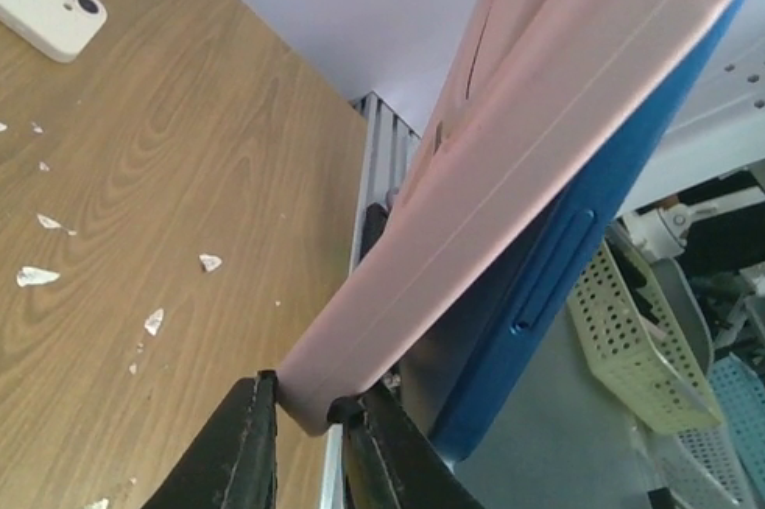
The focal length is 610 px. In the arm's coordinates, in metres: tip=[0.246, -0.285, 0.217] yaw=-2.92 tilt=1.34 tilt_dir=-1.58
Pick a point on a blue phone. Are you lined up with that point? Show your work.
Blue phone: at (536, 284)
Where the gripper would land if lowered straight down: (308, 412)
Gap right in the picture ≈ 0.002 m
Gap up in the picture ≈ 0.003 m
Picture right, in the arm's axes = (cos(yaw), sin(yaw)) = (cos(-2.92), sin(-2.92)) = (-0.976, -0.220)
Picture up, in the arm's axes = (-sin(yaw), cos(yaw)) = (0.220, -0.976)
Move = gap right × picture right + gap up × picture up = 0.002 × (-0.976, -0.220) + 0.003 × (0.220, -0.976) = (-0.001, -0.003) m
Goal = tip + move = (0.246, -0.285) + (-0.001, -0.003) = (0.245, -0.288) m
Distance to move = √((-0.001)² + (-0.003)²) = 0.003 m
Lined up (within 0.02 m)? 0.003 < 0.02, so yes
